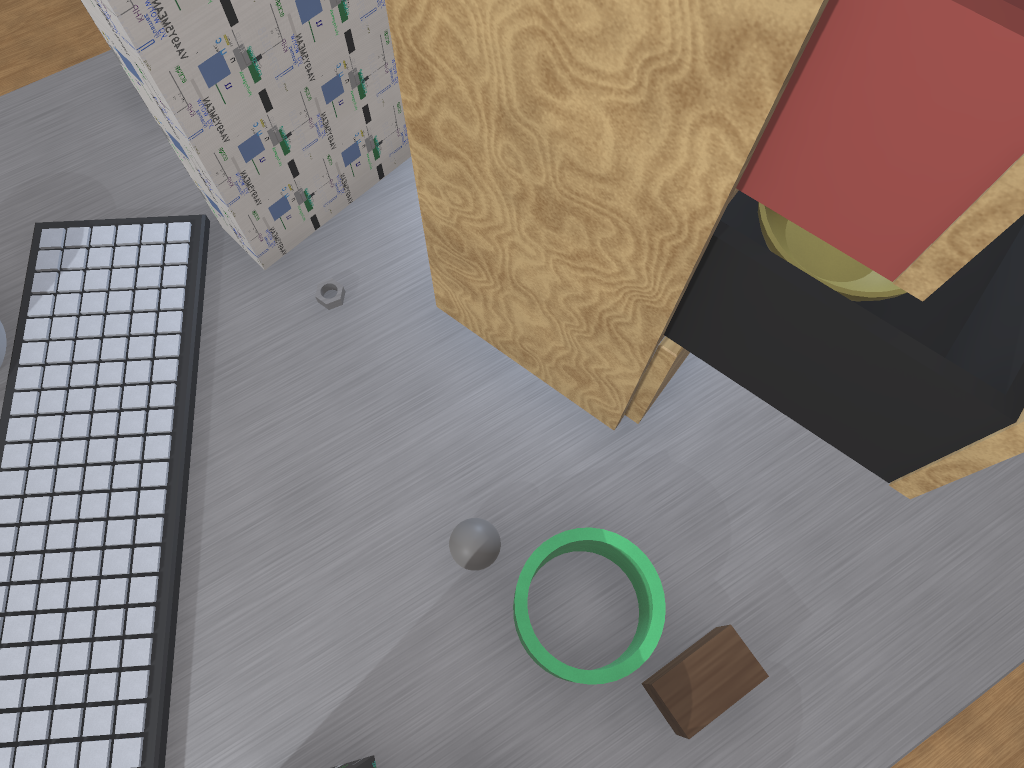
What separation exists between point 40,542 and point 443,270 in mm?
318

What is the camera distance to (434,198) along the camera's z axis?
433 mm

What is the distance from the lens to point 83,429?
523 mm

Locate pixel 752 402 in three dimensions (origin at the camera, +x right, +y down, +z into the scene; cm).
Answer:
(17.7, 1.4, 55.7)

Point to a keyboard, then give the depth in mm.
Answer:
(97, 489), 510 mm

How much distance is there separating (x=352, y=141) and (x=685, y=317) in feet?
0.991

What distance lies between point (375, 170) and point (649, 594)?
1.252 ft

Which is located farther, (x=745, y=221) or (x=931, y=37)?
(x=745, y=221)

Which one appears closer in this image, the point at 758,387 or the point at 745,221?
the point at 758,387

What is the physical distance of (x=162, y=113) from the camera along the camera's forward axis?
447 millimetres

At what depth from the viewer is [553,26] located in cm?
26.5

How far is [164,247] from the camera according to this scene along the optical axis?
1.896 ft

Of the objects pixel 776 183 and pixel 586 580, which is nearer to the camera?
pixel 776 183

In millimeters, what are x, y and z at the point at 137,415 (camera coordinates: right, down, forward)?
(-260, 22, 527)

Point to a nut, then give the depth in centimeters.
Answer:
(327, 287), 57.8 centimeters

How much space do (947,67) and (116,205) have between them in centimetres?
59.5

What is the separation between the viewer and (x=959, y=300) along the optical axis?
0.425 meters

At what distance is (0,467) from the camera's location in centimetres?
51.6

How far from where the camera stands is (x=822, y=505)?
530 millimetres
